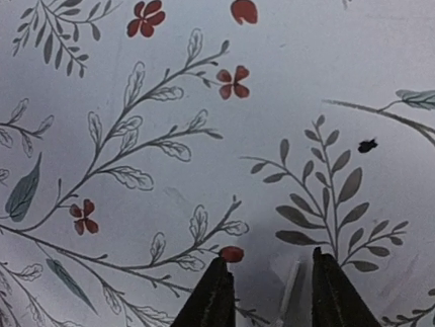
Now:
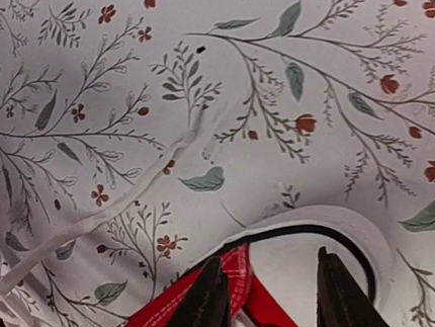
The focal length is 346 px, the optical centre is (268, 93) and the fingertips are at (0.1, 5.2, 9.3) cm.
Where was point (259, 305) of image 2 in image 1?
out of view
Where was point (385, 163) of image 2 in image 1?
out of view
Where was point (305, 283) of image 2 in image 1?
out of view
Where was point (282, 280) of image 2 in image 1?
out of view
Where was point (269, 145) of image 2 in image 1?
out of view
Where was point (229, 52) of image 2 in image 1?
[425, 159]
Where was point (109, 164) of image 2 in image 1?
out of view
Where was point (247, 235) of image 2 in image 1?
out of view
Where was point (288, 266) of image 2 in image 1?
out of view
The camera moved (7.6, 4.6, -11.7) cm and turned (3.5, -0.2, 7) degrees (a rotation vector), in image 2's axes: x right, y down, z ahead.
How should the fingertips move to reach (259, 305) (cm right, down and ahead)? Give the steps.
In image 1: out of view, so can't triangulate
Estimated depth ≈ 12.9 cm
Right of the camera ≈ -0.4 cm
Down from the camera ≈ 9.1 cm
From the fingertips = (right, down, depth) - fingertips = (-0.4, 9.1, 12.9) - (0.1, 5.2, 9.3) = (-0.5, 3.9, 3.6) cm
Between the fingers? no
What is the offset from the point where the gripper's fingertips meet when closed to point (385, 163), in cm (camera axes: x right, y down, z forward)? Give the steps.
In image 1: out of view, so can't triangulate
Estimated depth ≈ 17.7 cm
Right of the camera ≈ 6.4 cm
Down from the camera ≈ 3.8 cm
From the fingertips = (right, down, depth) - fingertips = (6.4, 3.8, 17.7) - (0.1, 5.2, 9.3) = (6.3, -1.4, 8.4) cm
Between the fingers? no
